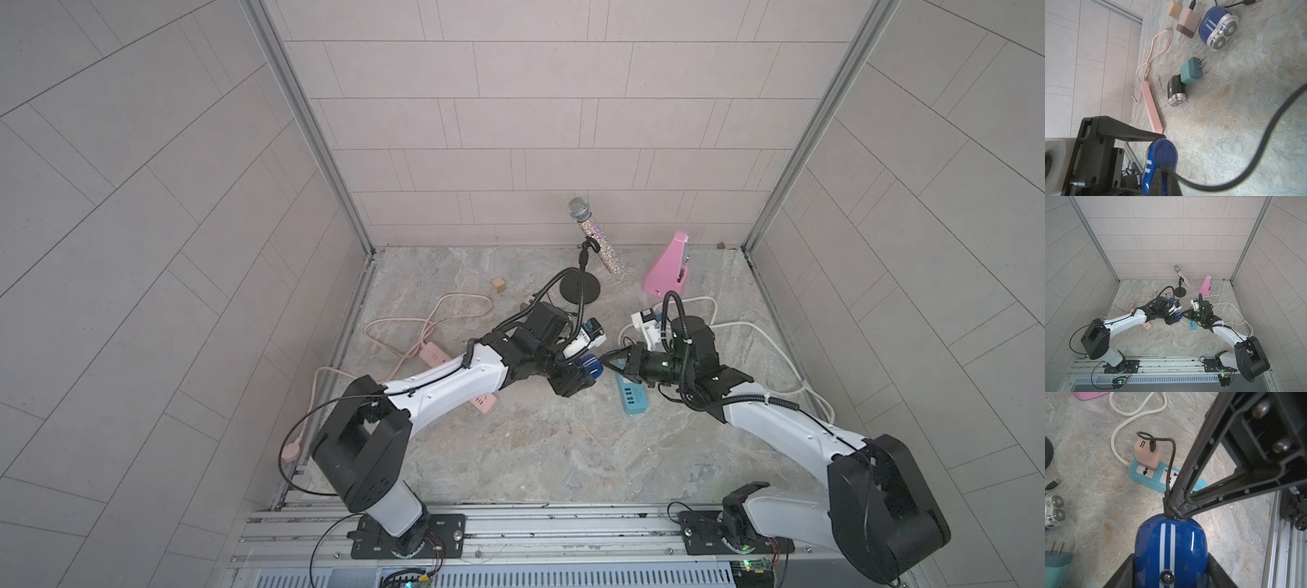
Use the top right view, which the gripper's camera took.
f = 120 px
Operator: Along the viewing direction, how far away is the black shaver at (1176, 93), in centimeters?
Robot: 28.4 cm
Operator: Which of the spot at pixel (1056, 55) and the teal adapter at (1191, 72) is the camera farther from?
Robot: the spot at pixel (1056, 55)
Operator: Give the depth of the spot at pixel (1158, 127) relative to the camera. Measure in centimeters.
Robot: 35.8 cm
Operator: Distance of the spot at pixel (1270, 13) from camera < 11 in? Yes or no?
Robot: yes
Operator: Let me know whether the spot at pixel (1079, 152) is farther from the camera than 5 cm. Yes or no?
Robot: yes
